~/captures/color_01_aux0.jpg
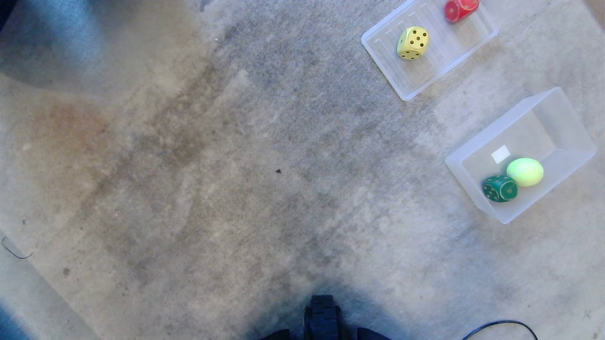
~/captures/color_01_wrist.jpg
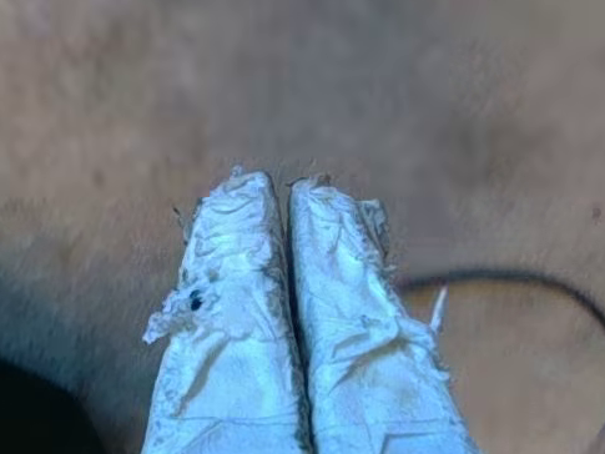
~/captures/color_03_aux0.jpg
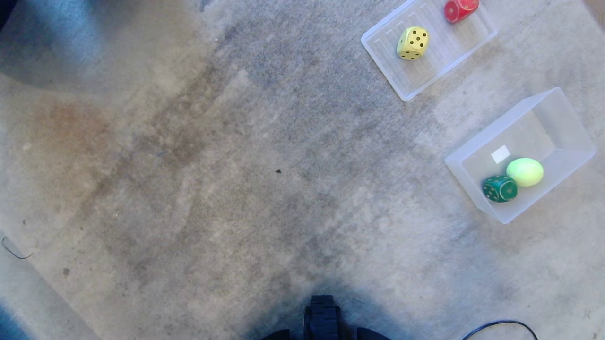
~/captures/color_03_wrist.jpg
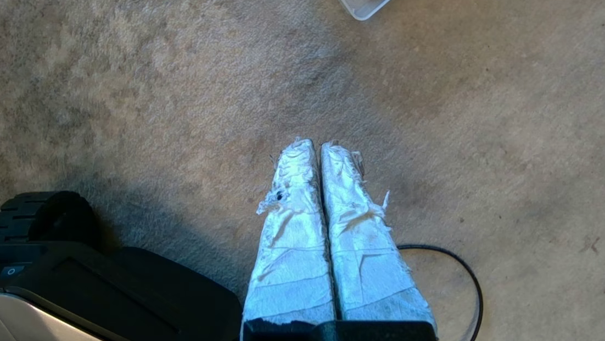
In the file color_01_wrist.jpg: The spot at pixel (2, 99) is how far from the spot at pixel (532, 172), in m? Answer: Around 0.304 metres, point to point.
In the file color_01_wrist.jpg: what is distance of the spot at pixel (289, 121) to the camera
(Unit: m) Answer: Around 0.452 metres.
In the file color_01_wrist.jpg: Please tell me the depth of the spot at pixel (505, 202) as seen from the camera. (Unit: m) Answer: Roughly 0.491 metres.
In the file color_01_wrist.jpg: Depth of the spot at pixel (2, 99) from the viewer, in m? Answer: That's 0.428 metres.
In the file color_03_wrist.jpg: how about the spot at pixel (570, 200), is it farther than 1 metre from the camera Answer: No
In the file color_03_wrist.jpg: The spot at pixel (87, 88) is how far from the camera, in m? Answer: The camera is 0.441 metres from the spot at pixel (87, 88).
